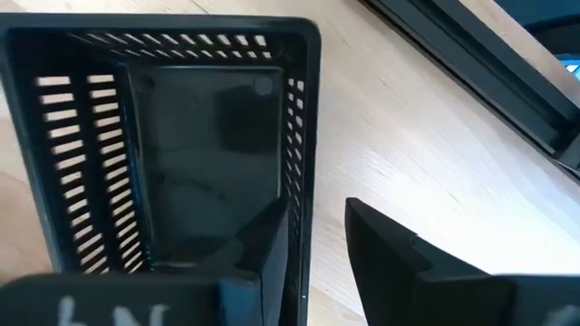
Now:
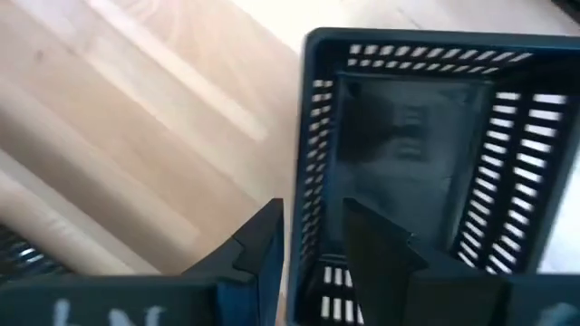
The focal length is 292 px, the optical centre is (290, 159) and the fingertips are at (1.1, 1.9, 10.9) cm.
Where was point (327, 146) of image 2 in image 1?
[125, 146]
